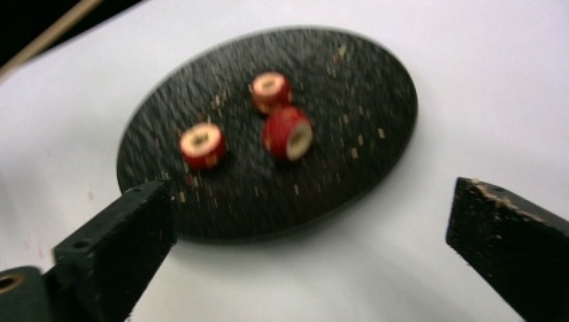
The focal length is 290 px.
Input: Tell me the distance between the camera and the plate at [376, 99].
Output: 190 mm
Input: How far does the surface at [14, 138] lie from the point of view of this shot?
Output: 297 mm
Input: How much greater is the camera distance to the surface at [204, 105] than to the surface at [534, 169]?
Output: 85 mm
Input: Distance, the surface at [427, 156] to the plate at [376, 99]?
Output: 48 mm
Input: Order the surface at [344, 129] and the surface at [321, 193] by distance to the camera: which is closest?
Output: the surface at [321, 193]
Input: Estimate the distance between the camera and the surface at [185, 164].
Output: 202 mm
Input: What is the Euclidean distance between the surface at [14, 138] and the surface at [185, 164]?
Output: 231 mm
